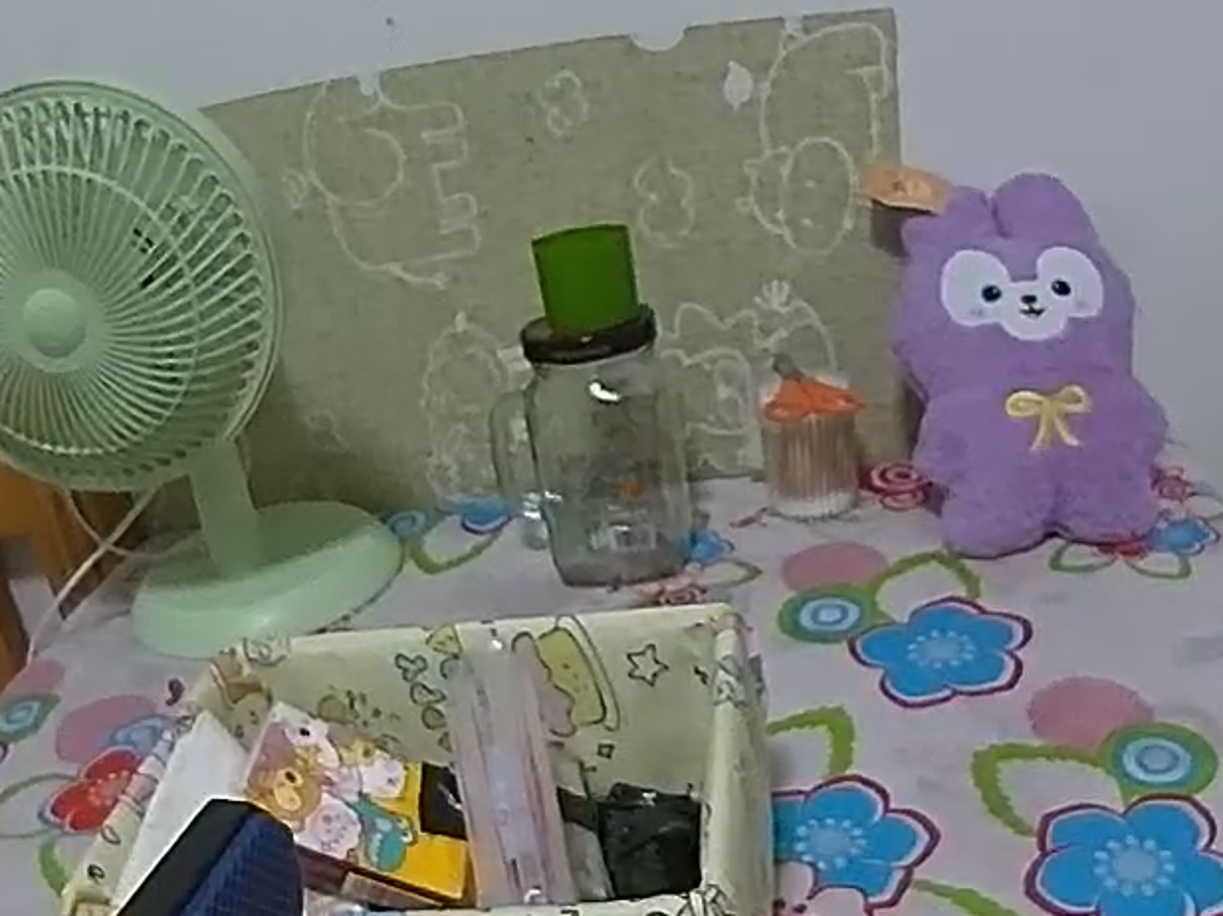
**If the robot finishes with the green lid and moves on to the purple plush bunny, is its sideways motion in the image to the left or right?**
Right

**If tape were laid horizontally from the left edge of the picture, which would it reach using less tape, the green lid or the purple plush bunny?**
The green lid

